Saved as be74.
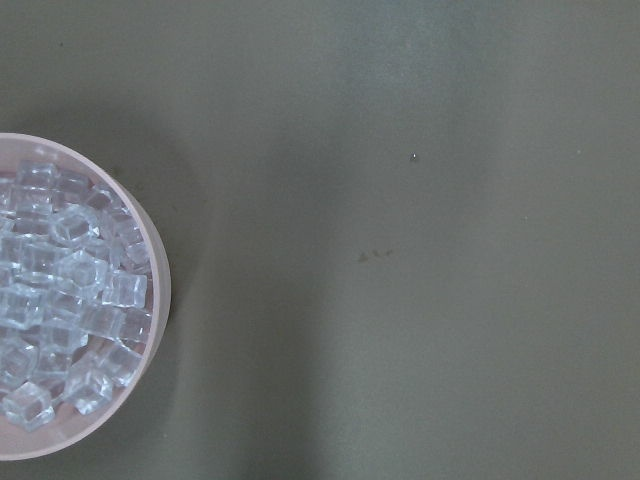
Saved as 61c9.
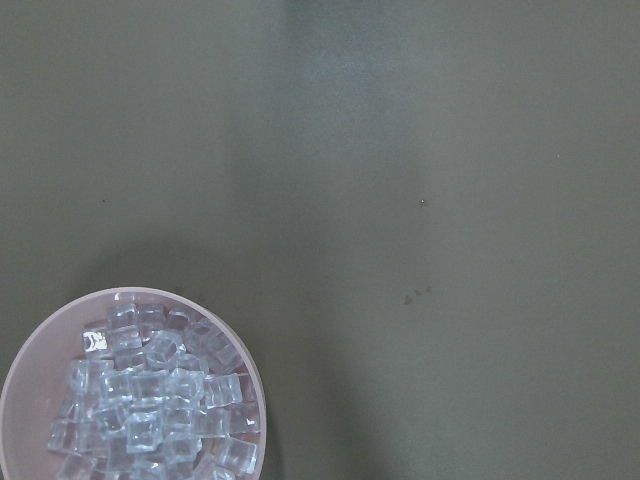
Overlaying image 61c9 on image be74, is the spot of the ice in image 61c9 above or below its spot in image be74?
below
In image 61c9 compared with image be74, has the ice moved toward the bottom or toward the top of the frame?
toward the bottom
